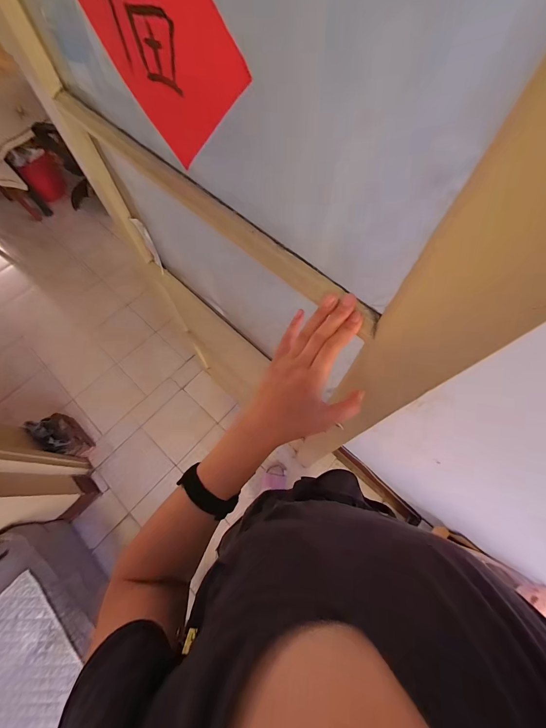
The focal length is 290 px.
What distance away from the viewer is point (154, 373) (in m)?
1.59

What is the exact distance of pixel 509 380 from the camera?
28.77 inches

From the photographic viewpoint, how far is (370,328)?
30.5 centimetres

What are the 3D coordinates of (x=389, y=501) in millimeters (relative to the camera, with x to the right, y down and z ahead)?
(525, 620, 1299)

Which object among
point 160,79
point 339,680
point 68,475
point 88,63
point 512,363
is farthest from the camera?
point 68,475

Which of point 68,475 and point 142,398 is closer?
point 68,475

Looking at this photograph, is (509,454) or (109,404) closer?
(509,454)

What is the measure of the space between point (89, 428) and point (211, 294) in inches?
41.71

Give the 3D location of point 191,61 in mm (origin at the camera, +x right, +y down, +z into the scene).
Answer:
(-70, -260, 247)

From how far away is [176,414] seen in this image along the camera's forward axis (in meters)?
1.56

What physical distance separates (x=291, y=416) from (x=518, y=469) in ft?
2.47

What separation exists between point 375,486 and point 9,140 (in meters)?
2.71

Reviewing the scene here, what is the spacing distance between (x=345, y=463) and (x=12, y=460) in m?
1.37

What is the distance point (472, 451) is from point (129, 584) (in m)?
0.92

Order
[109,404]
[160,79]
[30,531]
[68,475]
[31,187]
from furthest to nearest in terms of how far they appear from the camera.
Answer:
1. [31,187]
2. [109,404]
3. [68,475]
4. [30,531]
5. [160,79]

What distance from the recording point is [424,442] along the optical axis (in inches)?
39.37

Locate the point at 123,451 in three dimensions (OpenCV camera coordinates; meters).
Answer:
(-0.750, 0.442, 1.449)

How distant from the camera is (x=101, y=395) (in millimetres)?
1522

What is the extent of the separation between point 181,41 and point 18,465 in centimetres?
139.8

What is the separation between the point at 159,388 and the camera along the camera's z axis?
1.58 meters

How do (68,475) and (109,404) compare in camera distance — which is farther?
(109,404)

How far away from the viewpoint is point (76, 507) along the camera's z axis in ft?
4.23

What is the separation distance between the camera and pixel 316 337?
0.31 m
